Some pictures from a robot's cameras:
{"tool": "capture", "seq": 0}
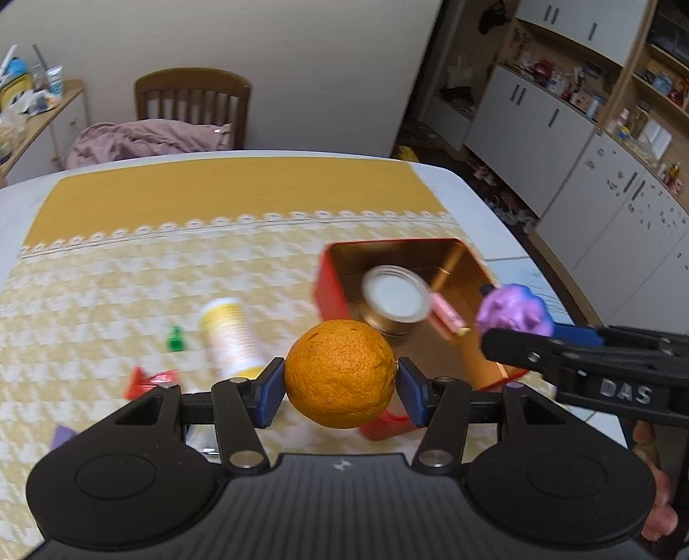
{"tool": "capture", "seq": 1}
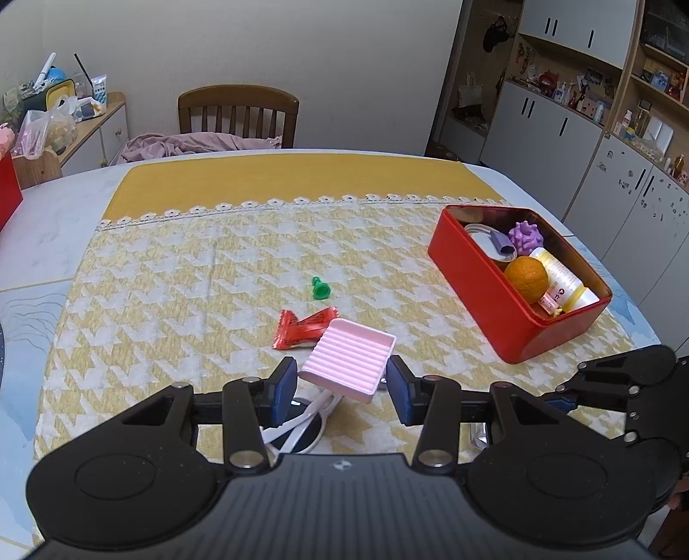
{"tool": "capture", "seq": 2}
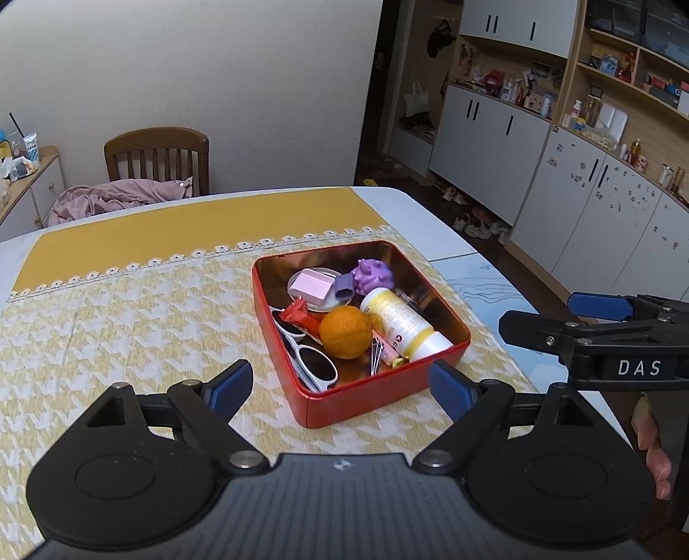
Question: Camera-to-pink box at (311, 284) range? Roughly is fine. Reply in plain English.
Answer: The pink box at (311, 284) lies at roughly 0.37 meters from the camera.

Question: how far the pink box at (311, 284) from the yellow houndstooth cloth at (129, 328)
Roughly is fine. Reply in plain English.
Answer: The distance separating the pink box at (311, 284) and the yellow houndstooth cloth at (129, 328) is roughly 0.23 meters.

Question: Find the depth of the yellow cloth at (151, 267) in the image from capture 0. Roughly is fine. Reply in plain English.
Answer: The range from the camera to the yellow cloth at (151, 267) in the image from capture 0 is 0.33 meters.

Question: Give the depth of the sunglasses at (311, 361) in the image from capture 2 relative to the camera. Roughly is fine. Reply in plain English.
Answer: By my estimate, the sunglasses at (311, 361) in the image from capture 2 is 0.31 meters from the camera.

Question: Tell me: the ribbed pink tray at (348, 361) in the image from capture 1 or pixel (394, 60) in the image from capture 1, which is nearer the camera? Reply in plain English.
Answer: Between the ribbed pink tray at (348, 361) in the image from capture 1 and pixel (394, 60) in the image from capture 1, the one closer to the camera is the ribbed pink tray at (348, 361) in the image from capture 1.

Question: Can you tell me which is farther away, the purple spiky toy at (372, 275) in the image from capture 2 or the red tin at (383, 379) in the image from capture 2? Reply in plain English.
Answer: Given the purple spiky toy at (372, 275) in the image from capture 2 and the red tin at (383, 379) in the image from capture 2, the farther one from the lens is the purple spiky toy.

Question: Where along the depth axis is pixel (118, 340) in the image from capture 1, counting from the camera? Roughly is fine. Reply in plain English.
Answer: By my estimate, pixel (118, 340) in the image from capture 1 is 0.23 meters from the camera.

